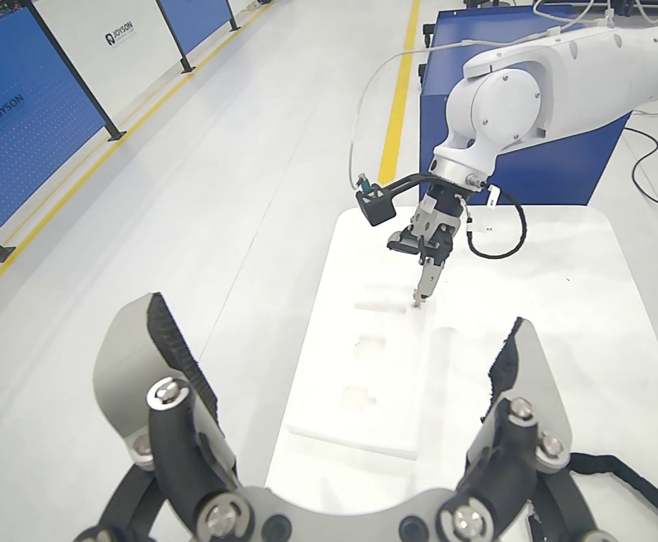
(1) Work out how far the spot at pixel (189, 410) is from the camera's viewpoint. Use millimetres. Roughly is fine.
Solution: The spot at pixel (189, 410) sits about 77 millimetres away.
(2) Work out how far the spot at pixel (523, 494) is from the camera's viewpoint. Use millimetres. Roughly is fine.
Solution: The spot at pixel (523, 494) sits about 61 millimetres away.
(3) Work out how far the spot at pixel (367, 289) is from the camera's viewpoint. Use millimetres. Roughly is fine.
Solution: The spot at pixel (367, 289) sits about 612 millimetres away.
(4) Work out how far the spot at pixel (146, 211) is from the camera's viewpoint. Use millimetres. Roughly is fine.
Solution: The spot at pixel (146, 211) sits about 2139 millimetres away.
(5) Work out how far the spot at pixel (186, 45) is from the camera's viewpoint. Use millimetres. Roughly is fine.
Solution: The spot at pixel (186, 45) sits about 3846 millimetres away.
